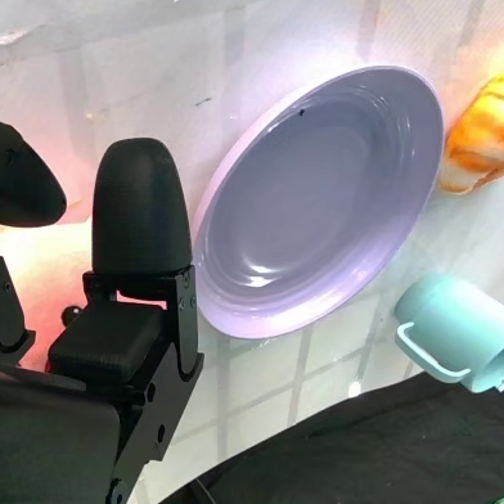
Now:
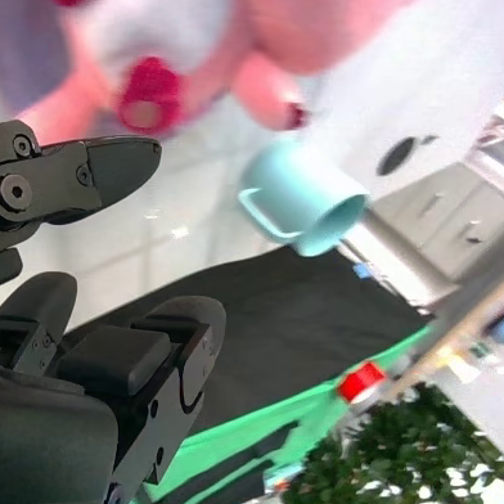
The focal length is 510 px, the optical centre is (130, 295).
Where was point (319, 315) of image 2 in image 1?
[457, 436]
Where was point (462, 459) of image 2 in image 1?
out of view
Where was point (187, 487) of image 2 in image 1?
out of view
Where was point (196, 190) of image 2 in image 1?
[348, 326]
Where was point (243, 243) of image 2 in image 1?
[387, 370]
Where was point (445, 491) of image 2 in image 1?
out of view
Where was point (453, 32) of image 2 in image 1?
out of view
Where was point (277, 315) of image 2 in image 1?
[409, 436]
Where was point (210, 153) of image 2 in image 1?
[364, 292]
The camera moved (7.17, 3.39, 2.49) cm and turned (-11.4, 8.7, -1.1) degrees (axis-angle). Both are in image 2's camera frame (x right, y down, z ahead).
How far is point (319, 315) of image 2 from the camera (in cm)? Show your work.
Match in image 1: (457, 436)
Lens distortion: too large to triangulate
Depth ≈ 99.2 cm
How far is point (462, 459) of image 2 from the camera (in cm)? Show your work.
Match in image 1: out of view, so can't triangulate
Depth ≈ 373.0 cm
